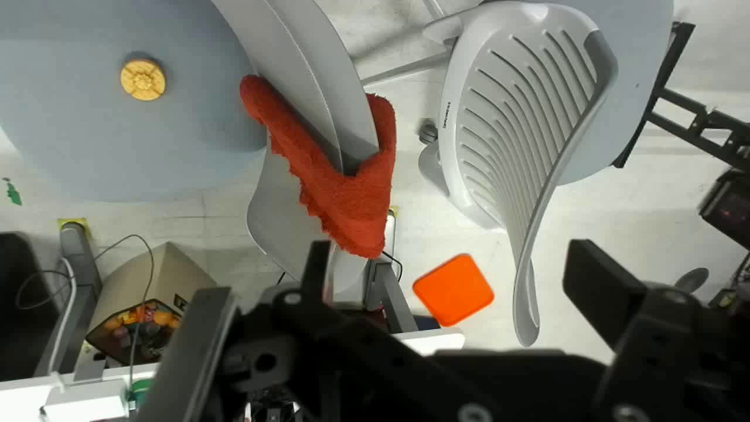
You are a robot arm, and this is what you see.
[request] From where the camera stands, is the orange towel or the yellow disc closer?
[reply] The orange towel
[request] From where the camera stands, is the orange square or the seat located at [532, 65] closer?
[reply] The seat
[request] Determine whether the orange square is wider than 100 mm. Write 1 for yes and 0 for no.
[reply] 1
